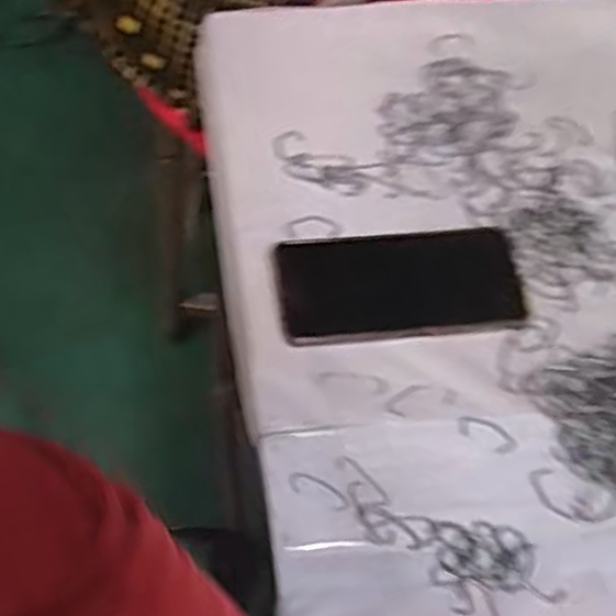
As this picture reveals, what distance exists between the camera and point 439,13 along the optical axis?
695mm

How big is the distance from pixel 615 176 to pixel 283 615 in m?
0.409

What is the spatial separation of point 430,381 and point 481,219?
0.138 meters

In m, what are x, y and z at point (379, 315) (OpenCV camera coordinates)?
(0.046, 0.006, 0.537)

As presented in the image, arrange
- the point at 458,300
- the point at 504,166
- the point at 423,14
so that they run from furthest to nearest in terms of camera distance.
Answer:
the point at 423,14 > the point at 504,166 > the point at 458,300

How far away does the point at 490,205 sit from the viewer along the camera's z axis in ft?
1.973

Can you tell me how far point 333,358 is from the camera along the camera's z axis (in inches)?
20.51

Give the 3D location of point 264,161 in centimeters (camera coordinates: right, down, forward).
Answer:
(-3.4, -10.7, 60.2)

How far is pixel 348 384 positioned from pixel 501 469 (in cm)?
10.8

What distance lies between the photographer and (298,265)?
55.0 cm

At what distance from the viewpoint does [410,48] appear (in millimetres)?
668

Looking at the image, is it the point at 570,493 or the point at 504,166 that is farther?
the point at 504,166

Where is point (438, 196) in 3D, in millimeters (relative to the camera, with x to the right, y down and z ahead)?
(93, -79, 601)

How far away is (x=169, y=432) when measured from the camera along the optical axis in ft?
3.798

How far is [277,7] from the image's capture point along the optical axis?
0.687 metres

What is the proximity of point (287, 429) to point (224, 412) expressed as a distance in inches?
27.31

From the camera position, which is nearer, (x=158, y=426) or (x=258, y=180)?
(x=258, y=180)

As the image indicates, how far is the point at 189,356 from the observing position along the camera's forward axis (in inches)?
50.37

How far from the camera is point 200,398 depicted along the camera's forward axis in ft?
3.959

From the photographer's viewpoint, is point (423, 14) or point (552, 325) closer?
point (552, 325)

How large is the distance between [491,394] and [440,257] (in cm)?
10.4

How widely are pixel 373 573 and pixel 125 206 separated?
1.141 meters

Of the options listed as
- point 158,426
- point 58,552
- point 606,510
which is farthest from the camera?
point 158,426
